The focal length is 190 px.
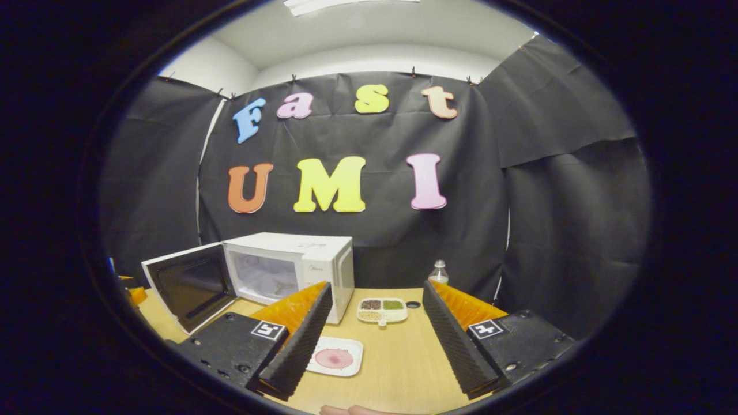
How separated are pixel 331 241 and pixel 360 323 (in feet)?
1.068

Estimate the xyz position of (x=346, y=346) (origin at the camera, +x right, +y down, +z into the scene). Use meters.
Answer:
(-0.057, 0.363, 0.324)

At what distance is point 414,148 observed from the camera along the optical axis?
81.7 cm

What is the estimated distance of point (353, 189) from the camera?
0.837 m

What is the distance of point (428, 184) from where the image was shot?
79.4 cm

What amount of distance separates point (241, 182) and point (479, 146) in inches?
49.39

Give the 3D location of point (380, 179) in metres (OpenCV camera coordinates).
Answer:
(0.046, -0.165, 0.822)

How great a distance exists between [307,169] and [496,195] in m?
0.942

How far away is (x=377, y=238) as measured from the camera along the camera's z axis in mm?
807

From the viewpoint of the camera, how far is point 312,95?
0.844 m

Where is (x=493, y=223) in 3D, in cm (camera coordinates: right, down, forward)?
(59.2, 6.7, 74.4)

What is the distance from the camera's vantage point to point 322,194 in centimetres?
84.7

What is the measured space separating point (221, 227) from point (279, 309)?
1017mm

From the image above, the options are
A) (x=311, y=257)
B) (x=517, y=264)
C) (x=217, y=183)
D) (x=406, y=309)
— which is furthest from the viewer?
(x=217, y=183)

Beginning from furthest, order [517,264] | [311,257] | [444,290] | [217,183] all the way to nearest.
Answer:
[217,183] > [517,264] > [311,257] > [444,290]

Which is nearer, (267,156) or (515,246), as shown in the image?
(515,246)

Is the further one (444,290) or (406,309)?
(406,309)

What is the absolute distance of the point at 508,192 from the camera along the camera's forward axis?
0.712m

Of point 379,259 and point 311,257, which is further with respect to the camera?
point 379,259

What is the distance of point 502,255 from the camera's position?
0.736 metres

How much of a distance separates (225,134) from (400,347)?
136.1 centimetres

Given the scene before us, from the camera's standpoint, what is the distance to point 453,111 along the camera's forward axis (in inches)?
31.08

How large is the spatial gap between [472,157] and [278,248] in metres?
0.928
